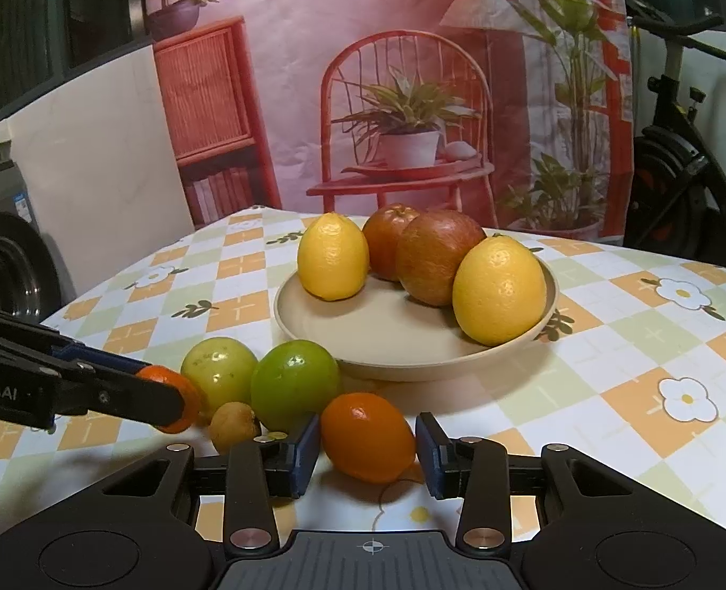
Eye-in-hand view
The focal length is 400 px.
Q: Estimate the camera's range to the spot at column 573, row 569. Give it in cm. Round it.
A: The depth is 4 cm.
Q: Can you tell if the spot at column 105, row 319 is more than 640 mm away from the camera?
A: No
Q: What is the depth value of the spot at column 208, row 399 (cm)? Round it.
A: It's roughly 19 cm from the lens.
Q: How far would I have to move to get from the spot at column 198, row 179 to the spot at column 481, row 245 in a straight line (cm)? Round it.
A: It's about 78 cm.
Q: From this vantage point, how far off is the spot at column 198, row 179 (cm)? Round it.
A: Its depth is about 82 cm.
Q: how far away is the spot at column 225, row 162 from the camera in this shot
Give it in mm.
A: Depth: 819 mm.
